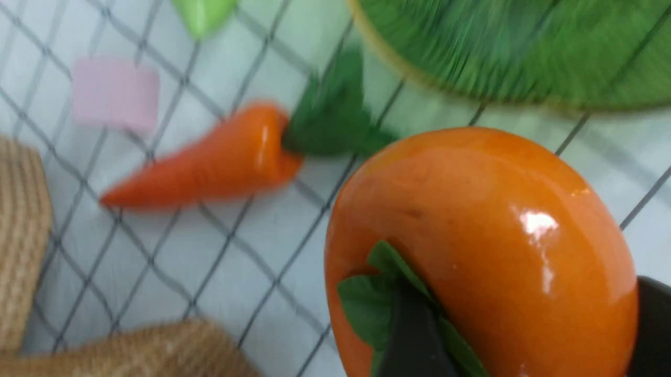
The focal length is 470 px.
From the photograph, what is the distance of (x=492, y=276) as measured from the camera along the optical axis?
0.295 feet

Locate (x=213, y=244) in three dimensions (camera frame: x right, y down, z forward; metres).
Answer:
(-0.080, 0.032, 0.300)

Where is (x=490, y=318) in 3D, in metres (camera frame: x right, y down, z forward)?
(0.029, 0.024, 0.090)

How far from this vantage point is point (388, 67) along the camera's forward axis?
9.68 inches

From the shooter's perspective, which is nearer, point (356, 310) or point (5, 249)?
point (356, 310)

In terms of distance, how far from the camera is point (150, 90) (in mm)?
319

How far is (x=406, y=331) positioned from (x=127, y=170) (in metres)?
0.291

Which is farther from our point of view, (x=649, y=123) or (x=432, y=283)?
(x=649, y=123)

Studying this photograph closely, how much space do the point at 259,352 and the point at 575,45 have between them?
0.767 ft

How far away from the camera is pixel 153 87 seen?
318 mm

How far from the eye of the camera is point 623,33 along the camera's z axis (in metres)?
0.202

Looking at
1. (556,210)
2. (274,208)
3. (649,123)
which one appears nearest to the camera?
(556,210)

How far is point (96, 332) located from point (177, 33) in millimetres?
216

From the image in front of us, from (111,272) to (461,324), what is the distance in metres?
0.303

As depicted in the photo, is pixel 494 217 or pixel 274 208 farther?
pixel 274 208

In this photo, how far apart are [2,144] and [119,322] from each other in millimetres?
169

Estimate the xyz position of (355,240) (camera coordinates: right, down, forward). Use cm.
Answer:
(0.4, 1.1, 11.7)

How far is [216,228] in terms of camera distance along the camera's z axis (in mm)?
299

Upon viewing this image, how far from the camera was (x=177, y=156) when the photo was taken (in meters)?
0.274

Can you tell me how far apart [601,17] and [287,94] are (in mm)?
161

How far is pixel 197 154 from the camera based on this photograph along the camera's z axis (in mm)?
259

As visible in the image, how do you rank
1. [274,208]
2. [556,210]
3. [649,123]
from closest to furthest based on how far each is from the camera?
[556,210], [649,123], [274,208]

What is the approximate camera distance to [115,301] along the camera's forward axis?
332 mm
